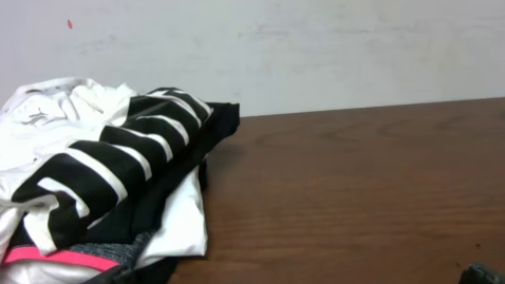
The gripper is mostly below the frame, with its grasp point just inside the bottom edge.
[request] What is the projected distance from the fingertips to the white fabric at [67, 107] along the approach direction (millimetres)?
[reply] Approximately 244 mm.
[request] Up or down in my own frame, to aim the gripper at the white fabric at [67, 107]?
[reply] Go down.
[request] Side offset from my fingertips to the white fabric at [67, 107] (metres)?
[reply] It comes to 0.224 m left.
